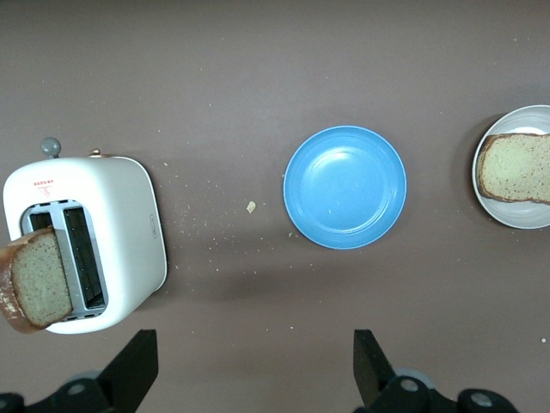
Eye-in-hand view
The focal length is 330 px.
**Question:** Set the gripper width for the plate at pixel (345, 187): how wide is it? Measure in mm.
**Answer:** 196 mm

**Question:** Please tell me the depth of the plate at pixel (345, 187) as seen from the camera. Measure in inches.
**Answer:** 21.5 in

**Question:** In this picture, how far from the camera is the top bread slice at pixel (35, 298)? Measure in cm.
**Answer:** 36.1 cm

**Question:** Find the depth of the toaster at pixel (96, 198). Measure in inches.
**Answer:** 15.7 in

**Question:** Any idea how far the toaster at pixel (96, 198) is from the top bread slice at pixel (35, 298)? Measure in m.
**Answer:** 0.126 m

